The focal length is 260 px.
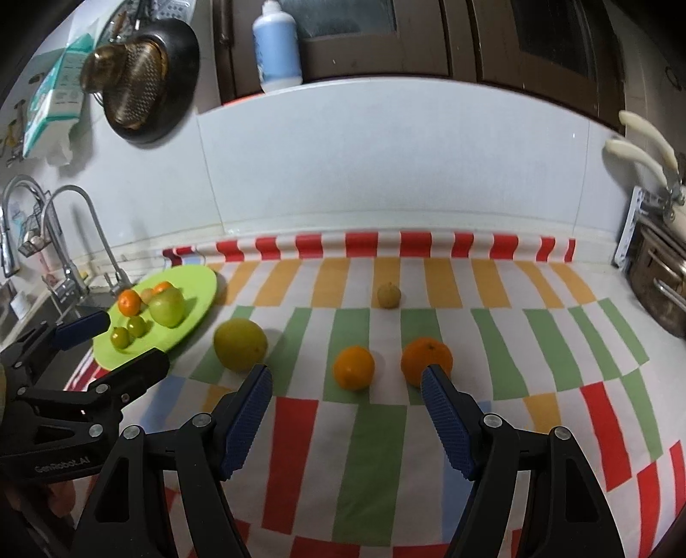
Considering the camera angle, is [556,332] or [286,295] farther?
[286,295]

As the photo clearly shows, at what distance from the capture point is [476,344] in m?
0.23

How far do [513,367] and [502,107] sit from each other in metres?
0.32

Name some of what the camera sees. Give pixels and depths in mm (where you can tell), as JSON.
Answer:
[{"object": "yellow-green pear", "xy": [240, 344], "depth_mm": 210}, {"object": "lotion bottle", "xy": [277, 47]}, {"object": "lime green plate", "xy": [197, 283], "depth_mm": 345}, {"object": "pan", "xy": [146, 86]}, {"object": "small tan fruit", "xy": [389, 295], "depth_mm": 278}]

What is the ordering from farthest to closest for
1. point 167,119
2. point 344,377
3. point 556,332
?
1. point 167,119
2. point 556,332
3. point 344,377

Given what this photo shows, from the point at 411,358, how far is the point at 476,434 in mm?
131

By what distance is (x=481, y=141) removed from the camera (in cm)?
27.4

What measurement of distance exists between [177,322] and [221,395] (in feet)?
0.43

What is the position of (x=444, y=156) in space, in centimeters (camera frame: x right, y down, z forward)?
(12.9, -18.3, 29.8)

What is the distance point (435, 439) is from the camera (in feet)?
0.55

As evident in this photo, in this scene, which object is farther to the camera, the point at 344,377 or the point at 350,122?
the point at 350,122

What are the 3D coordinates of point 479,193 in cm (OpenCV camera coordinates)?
(18.7, -14.4, 32.0)

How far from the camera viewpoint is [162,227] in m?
0.41

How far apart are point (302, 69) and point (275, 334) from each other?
1.262 ft

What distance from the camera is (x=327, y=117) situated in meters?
0.28

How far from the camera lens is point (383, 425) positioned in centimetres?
18.2

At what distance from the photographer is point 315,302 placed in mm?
307

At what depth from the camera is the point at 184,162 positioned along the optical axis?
328mm
